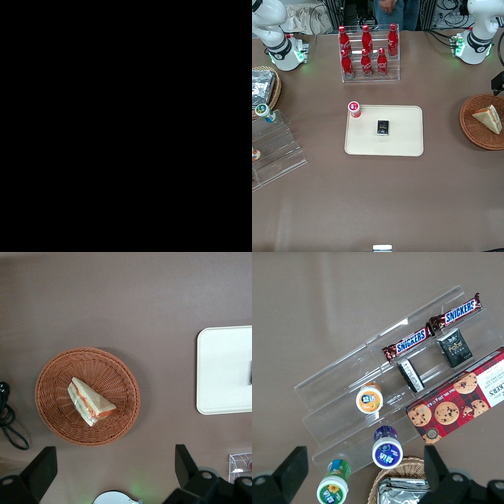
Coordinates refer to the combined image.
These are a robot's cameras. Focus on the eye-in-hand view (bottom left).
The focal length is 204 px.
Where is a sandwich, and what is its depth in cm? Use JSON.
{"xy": [89, 402], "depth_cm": 51.8}
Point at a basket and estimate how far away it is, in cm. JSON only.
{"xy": [52, 409], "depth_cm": 59.9}
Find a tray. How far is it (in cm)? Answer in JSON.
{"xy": [225, 367], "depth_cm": 60.7}
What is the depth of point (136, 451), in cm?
67.6
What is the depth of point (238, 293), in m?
0.555
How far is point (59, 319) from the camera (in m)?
0.561
